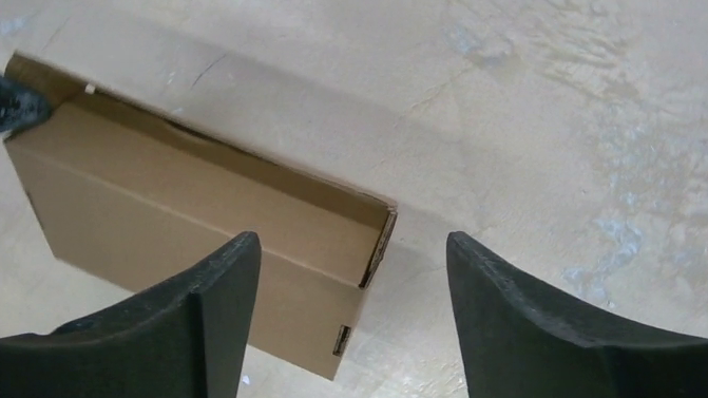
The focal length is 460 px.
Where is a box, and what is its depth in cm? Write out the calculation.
Location: (145, 190)
Opposite edges: (5, 147), (365, 293)
Span in pixels = sqrt((365 - 5)^2 + (293 - 147)^2) = 388 px
Real span: about 17.7 cm
Depth = focal length * real span / span in pixels = 460 * 17.7 / 388 = 21.0 cm
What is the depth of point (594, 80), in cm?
28.2
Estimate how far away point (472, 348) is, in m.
0.12
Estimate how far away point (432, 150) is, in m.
0.29
